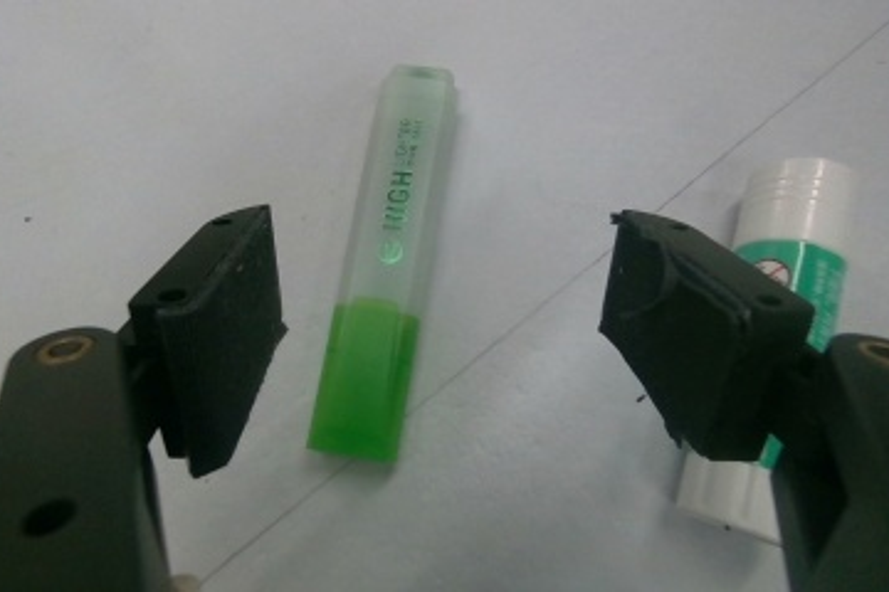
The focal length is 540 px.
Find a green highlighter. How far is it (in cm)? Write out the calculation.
Pixel: (383, 297)
Endpoints: (350, 458), (424, 68)
Apparent size = sqrt((424 - 350)^2 + (458 - 68)^2) = 397 px
Physical size ≈ 11.5 cm
Depth = focal length * physical size / apparent size = 540 * 11.5 / 397 = 15.6 cm
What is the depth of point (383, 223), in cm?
15.0
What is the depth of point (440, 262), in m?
0.160
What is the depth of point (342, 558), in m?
0.139
